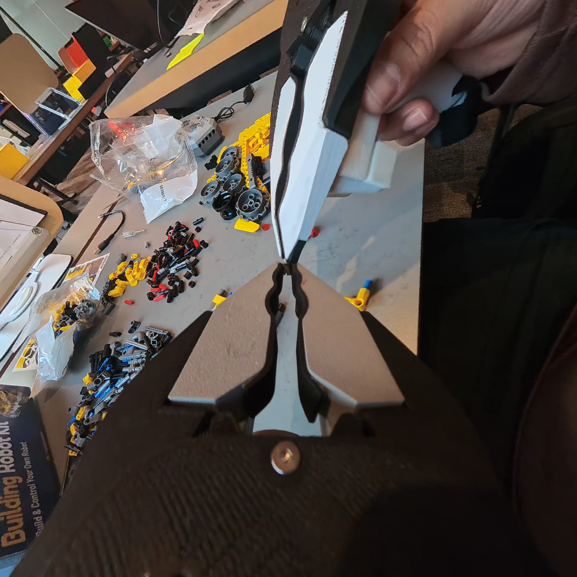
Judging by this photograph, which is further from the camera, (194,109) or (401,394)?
(194,109)

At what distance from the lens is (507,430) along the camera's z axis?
0.575 ft

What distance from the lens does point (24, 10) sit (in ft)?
14.78

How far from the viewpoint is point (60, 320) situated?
1.024 feet

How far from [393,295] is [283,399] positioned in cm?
10.7

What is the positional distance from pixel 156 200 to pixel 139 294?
0.533ft

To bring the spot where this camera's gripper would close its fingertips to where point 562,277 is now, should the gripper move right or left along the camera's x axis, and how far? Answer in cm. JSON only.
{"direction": "right", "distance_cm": 22.5}

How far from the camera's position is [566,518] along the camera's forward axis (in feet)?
0.40

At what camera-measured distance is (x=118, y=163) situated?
0.40 meters

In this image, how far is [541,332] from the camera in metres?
0.19

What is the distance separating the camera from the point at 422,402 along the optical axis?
0.06 metres

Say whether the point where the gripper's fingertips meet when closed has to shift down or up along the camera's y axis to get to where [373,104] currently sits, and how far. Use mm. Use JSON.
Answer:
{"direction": "up", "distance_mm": 68}

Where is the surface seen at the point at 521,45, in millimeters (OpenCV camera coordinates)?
(121, -126, 126)

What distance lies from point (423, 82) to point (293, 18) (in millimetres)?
79

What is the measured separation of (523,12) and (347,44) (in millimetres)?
96

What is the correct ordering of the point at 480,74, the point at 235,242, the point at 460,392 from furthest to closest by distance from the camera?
1. the point at 235,242
2. the point at 460,392
3. the point at 480,74

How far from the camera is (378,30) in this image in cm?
8.7

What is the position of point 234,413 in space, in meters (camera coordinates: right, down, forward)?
(-0.015, 0.034, 0.067)

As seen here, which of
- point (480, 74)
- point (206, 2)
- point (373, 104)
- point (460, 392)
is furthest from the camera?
point (206, 2)

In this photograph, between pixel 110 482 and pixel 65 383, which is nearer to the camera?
pixel 110 482

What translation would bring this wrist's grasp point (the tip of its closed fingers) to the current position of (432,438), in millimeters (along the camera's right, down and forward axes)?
(34, 50, -96)

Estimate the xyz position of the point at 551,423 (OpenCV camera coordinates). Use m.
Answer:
(0.158, 0.081, 0.145)

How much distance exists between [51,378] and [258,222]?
0.985ft

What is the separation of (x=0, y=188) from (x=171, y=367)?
0.59m

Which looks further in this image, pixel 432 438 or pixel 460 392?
pixel 460 392

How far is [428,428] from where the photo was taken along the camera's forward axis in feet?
0.19

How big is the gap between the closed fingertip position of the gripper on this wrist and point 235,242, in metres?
0.14
